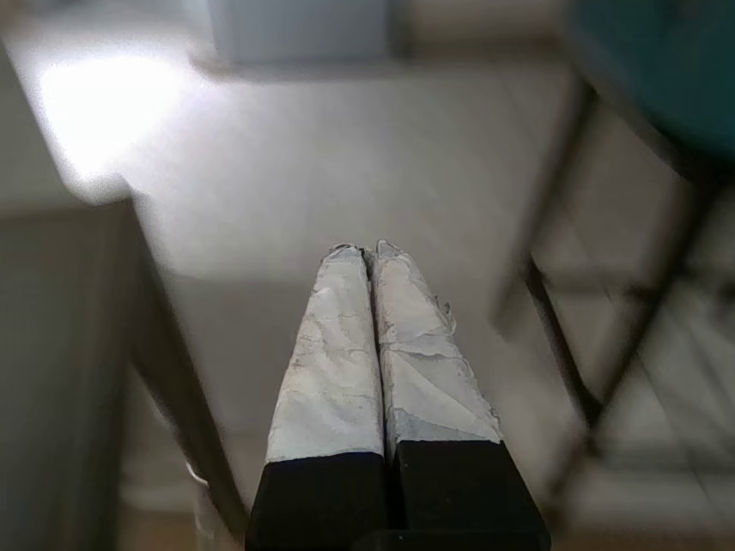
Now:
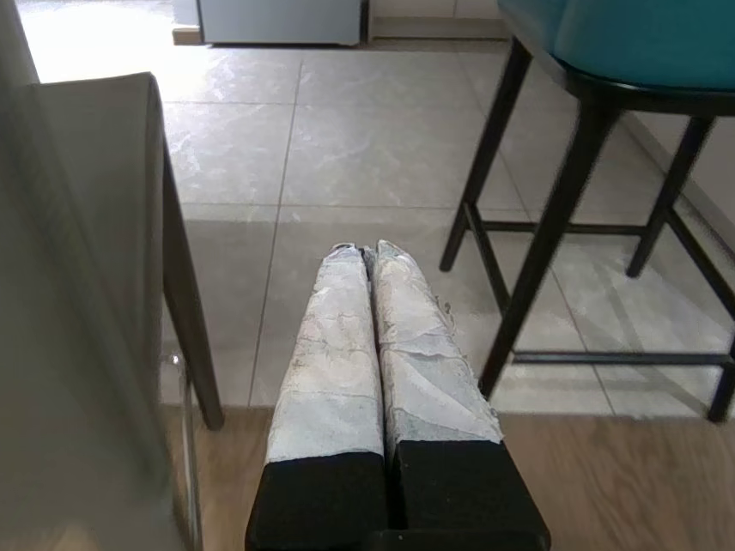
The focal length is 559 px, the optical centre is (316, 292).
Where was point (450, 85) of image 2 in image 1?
[491, 101]
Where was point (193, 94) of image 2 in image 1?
[213, 124]
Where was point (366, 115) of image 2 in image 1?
[400, 141]
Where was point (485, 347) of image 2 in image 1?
[557, 434]
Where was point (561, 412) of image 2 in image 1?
[651, 518]
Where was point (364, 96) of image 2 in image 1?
[397, 119]
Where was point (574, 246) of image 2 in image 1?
hidden
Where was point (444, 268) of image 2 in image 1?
[503, 332]
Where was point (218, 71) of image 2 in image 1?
[240, 98]
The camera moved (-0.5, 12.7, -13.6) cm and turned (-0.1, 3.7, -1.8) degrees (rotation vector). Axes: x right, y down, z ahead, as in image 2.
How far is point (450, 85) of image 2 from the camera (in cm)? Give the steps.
Same point in image 1: (491, 101)
Lens distortion: small
Corrected for the turn = (491, 101) rotated by (0.1, -3.7, 1.8) degrees = (458, 108)
Parallax in y = 108 - 85 = 23 px
Pixels from centre = 108 - 292 = -184 px
Depth = (focal length * move down - pixels from centre * move ahead) / parallax = (559 * 12.7 - (-184) * (-13.6)) / 23 = (7099.3 - 2502.4) / 23 = 4596.9 / 23 = 199.9 cm
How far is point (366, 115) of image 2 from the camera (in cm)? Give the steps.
Same point in image 1: (400, 141)
Lens distortion: small
Corrected for the turn = (400, 141) rotated by (0.1, -3.7, 1.8) degrees = (368, 143)
Parallax in y = 143 - 115 = 28 px
Pixels from centre = 143 - 292 = -149 px
Depth = (focal length * move down - pixels from centre * move ahead) / parallax = (559 * 12.7 - (-149) * (-13.6)) / 28 = (7099.3 - 2026.4) / 28 = 5072.9 / 28 = 181.2 cm
